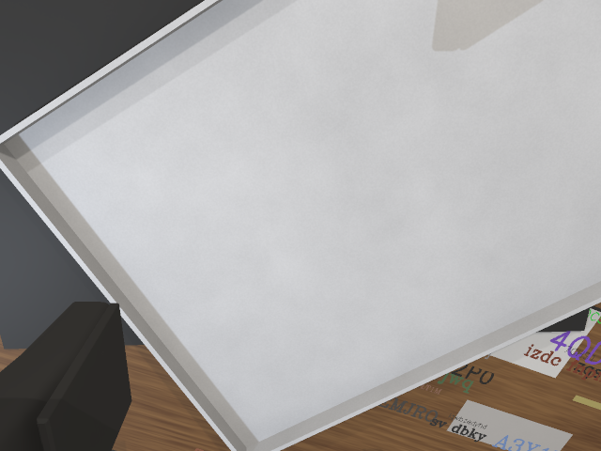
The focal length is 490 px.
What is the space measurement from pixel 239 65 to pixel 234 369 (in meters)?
0.131

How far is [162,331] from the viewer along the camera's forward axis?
211mm

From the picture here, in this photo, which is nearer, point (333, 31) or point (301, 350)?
point (333, 31)

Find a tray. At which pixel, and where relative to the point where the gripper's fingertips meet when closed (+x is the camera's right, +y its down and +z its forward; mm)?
(357,190), offset (1, -39, 101)

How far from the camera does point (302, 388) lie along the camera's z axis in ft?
0.746

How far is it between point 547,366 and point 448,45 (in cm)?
15.7

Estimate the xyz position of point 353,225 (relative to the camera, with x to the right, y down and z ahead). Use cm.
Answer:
(2.1, 0.0, 19.9)

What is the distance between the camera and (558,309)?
215 mm

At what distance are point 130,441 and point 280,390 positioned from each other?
3.20 inches

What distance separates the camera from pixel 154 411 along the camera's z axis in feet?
0.762

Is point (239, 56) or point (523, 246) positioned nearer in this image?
point (239, 56)

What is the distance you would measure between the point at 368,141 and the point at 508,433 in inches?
6.67

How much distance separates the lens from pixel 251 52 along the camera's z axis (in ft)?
0.566

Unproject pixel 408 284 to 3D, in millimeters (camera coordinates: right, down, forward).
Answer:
(46, 25, 211)

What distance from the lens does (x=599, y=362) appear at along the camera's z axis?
239 mm

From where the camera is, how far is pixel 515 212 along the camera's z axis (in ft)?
0.664

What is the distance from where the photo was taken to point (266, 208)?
0.637 ft
